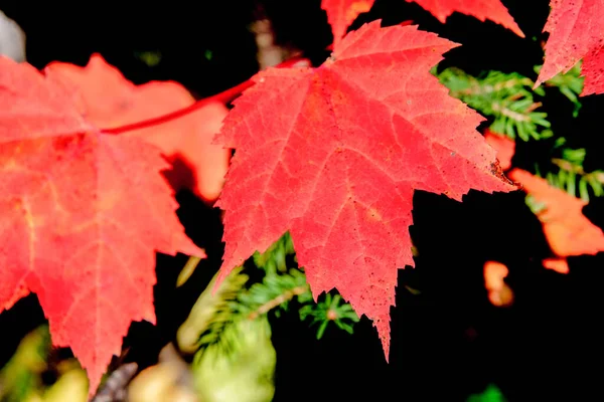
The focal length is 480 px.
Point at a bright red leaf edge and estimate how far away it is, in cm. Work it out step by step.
Position in the image: (348, 162)
Edges: (218, 282), (451, 44)
Apparent size = √((451 - 218)² + (282 - 44)²) = 333 px
Physical size ≈ 7.1 cm
Depth = focal length · physical size / apparent size = 480 · 7.1 / 333 = 10.2 cm
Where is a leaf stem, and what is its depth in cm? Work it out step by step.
Position in the image: (197, 105)
Edges: (105, 133), (302, 60)
Apparent size = √((302 - 105)² + (133 - 60)²) = 210 px
Physical size ≈ 5.7 cm
Depth = focal length · physical size / apparent size = 480 · 5.7 / 210 = 13.0 cm
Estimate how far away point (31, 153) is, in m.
0.12
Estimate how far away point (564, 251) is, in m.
0.14
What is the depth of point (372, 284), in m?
0.10
